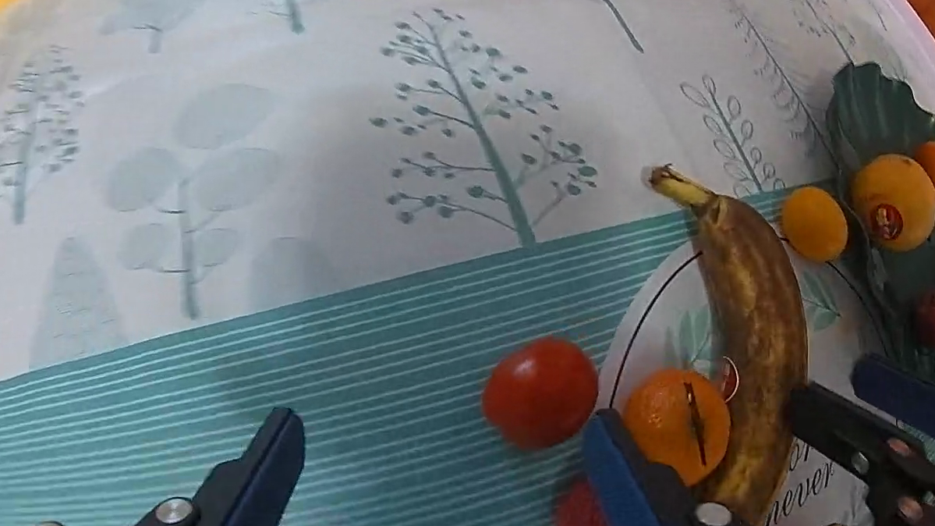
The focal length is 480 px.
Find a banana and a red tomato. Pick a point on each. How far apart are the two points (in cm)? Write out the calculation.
Banana: at (754, 290), depth ≈ 14.7 cm
Red tomato: at (542, 392), depth ≈ 13.6 cm
Offset in the image plane ≈ 8.9 cm
Depth offset = 14.7 - 13.6 = 1.1 cm
Distance = sqrt(offset in the image plane^2 + depth offset^2) = sqrt(8.9^2 + 1.1^2) = 9.0 cm
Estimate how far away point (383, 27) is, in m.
0.202
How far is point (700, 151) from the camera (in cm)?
19.5
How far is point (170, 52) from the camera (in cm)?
19.5
